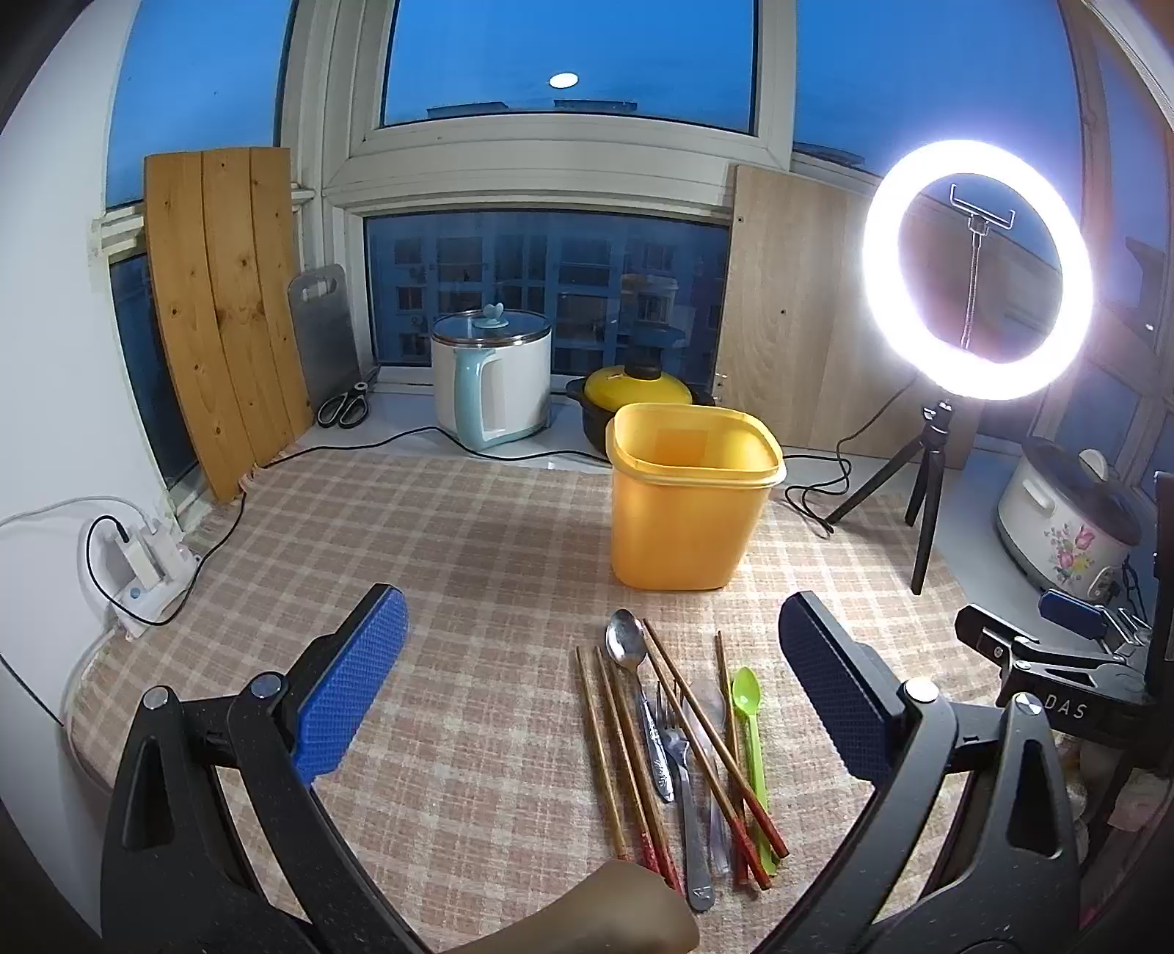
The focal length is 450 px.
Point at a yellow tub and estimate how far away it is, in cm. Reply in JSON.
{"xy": [695, 475], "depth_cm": 32.1}
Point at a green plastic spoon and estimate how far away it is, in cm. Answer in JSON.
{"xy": [748, 693], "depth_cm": 30.4}
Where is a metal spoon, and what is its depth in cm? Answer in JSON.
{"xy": [625, 643], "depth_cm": 34.2}
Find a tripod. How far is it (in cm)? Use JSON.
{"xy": [931, 442], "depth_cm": 38.1}
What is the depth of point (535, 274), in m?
0.688
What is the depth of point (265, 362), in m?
0.500
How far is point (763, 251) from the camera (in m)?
0.546
